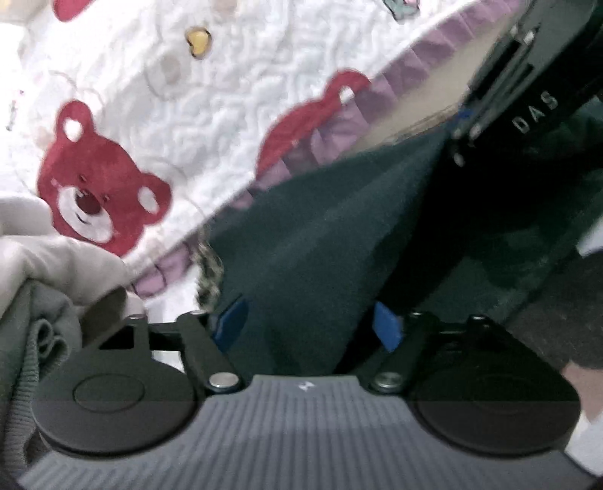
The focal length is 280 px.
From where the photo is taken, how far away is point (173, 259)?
37.8cm

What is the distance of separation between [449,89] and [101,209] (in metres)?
0.55

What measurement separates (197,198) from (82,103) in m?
0.22

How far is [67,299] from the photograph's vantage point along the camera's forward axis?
189mm

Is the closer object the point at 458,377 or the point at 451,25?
the point at 458,377

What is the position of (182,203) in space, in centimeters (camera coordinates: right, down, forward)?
(-16.5, -4.8, 36.3)

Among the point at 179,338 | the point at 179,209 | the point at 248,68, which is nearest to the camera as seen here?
the point at 179,338

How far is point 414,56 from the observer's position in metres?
0.31

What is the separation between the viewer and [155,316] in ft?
1.09

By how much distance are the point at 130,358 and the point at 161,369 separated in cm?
1.1

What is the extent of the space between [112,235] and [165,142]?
0.555 ft

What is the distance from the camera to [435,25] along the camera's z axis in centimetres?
28.4

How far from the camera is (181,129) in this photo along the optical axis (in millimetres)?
318

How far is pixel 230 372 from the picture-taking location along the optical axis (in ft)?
0.21

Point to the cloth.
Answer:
[313,248]

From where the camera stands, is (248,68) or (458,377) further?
(248,68)

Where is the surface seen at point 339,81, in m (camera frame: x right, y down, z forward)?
(0.046, -0.196, 0.318)

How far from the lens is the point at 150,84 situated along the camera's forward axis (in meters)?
0.28
